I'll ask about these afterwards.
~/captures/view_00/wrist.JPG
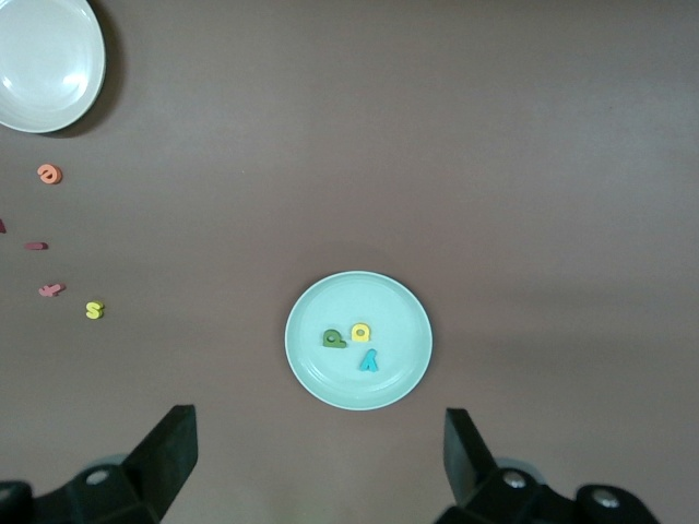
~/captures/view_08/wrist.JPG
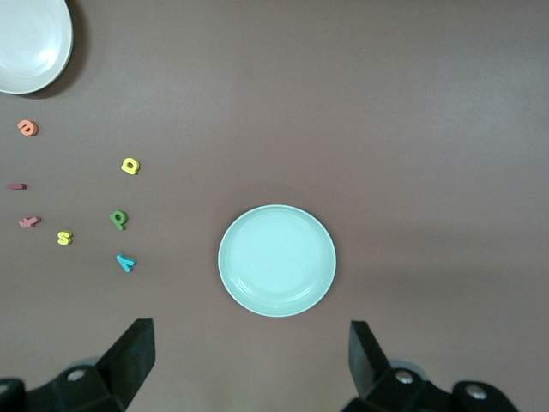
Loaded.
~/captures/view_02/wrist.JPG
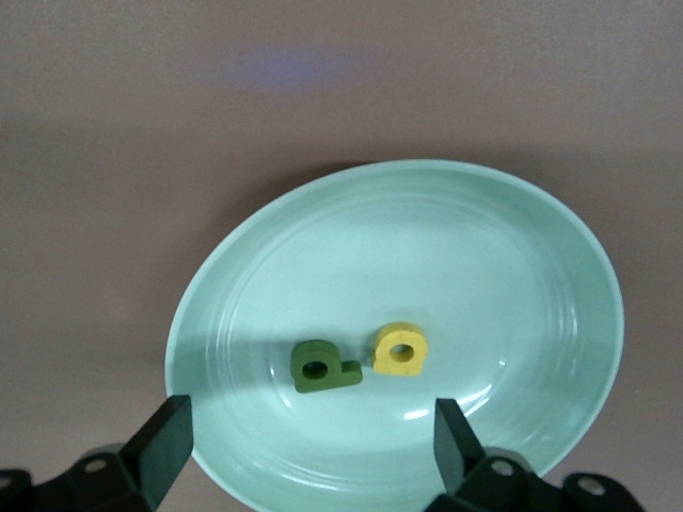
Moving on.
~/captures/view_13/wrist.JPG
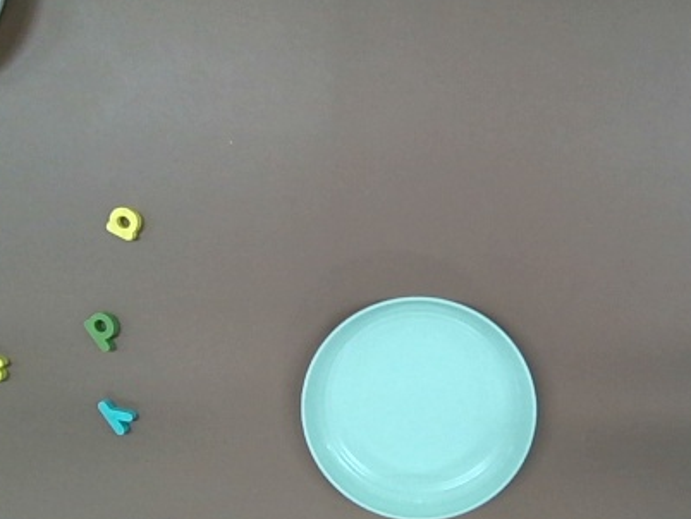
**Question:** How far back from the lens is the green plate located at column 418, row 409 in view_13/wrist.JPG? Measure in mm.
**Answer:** About 573 mm from the camera.

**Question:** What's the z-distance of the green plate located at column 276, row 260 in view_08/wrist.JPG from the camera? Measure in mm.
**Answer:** I'd say 582 mm.

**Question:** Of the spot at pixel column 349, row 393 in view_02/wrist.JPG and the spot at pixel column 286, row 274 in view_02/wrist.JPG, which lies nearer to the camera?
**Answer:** The spot at pixel column 286, row 274 in view_02/wrist.JPG is the nearer one.

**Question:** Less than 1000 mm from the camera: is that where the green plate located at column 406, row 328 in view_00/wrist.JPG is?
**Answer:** Yes

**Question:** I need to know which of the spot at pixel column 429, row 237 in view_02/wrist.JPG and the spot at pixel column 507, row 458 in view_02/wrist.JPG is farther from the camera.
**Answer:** The spot at pixel column 429, row 237 in view_02/wrist.JPG lies farther out.

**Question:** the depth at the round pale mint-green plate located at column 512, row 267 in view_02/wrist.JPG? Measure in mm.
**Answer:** The camera is 184 mm from the round pale mint-green plate located at column 512, row 267 in view_02/wrist.JPG.

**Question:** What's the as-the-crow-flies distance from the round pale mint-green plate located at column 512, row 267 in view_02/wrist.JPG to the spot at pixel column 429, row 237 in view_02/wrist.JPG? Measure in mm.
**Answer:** About 42 mm apart.

